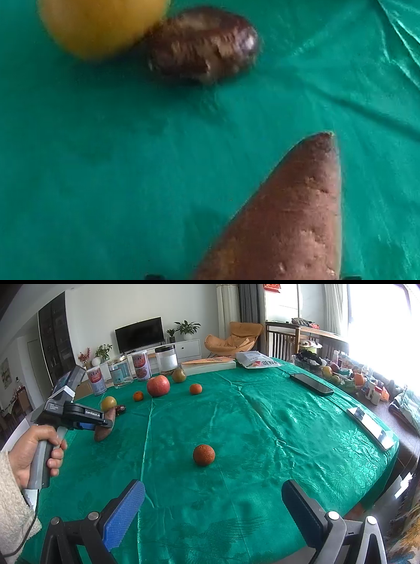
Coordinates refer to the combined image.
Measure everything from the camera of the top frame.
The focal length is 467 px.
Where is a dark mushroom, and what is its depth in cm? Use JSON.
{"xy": [203, 44], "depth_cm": 16.1}
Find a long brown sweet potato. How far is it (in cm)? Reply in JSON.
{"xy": [257, 273], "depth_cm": 11.1}
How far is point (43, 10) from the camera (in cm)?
15.5
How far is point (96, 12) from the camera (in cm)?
15.2
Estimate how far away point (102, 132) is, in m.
0.17
